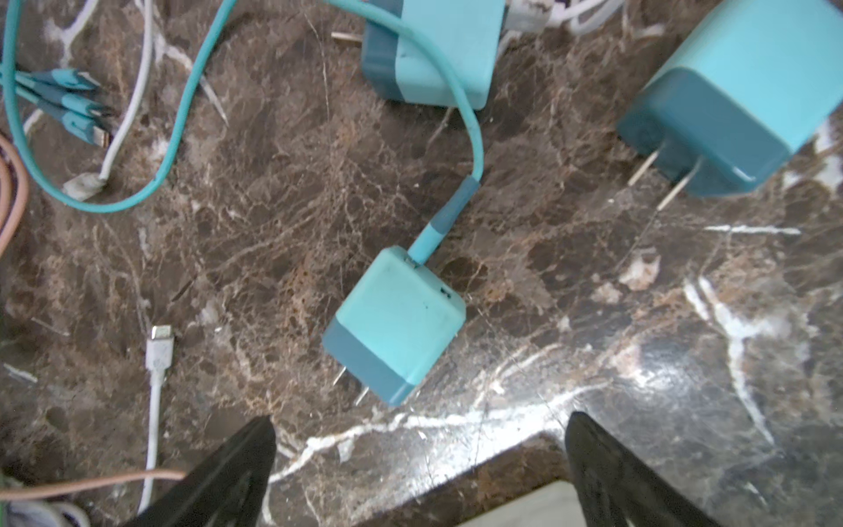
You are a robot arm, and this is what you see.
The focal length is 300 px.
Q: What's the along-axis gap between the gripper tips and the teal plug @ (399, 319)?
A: Roughly 27 millimetres.
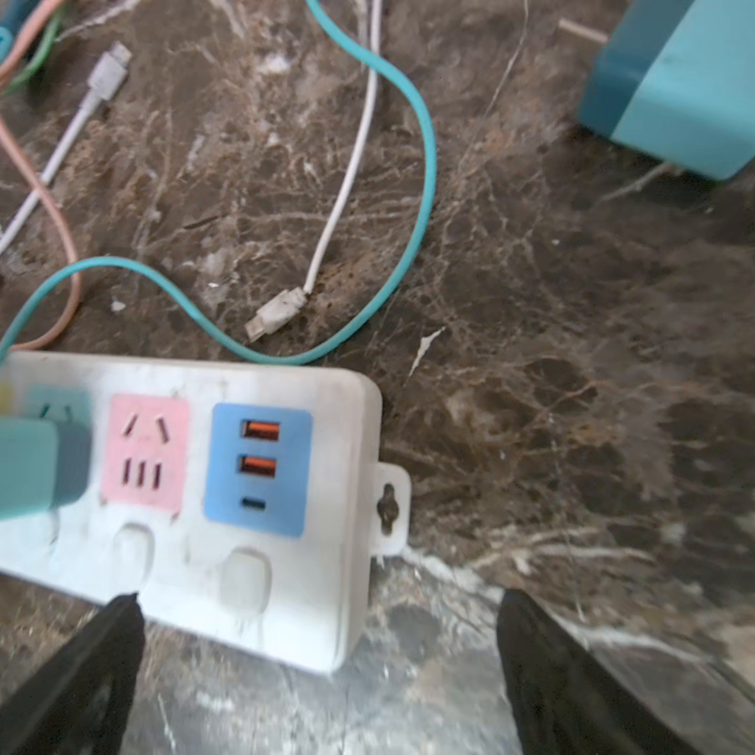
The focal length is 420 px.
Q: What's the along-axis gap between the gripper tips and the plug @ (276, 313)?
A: Roughly 87 millimetres.
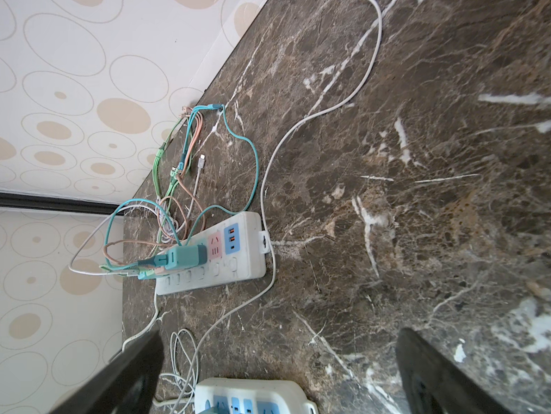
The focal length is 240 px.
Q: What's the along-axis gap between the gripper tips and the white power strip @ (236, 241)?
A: Roughly 189 millimetres.
